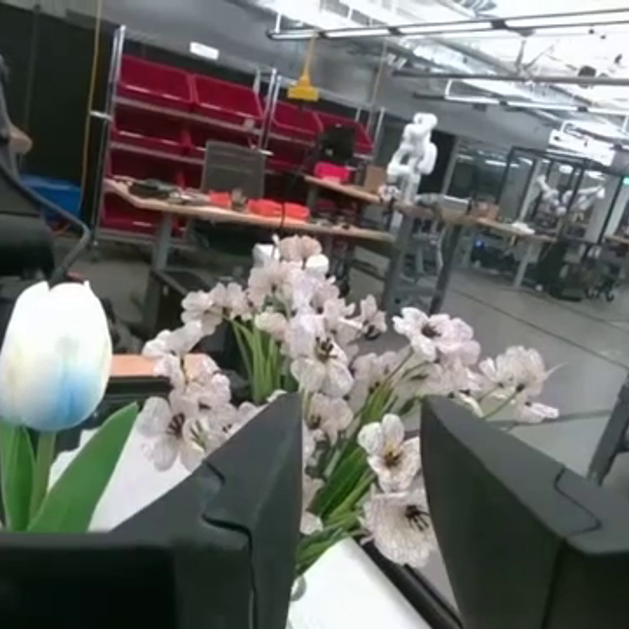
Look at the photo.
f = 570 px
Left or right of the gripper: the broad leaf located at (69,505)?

left

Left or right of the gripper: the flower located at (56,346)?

left

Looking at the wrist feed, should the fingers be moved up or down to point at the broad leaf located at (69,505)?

down

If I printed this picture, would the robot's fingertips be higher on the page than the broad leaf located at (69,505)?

yes

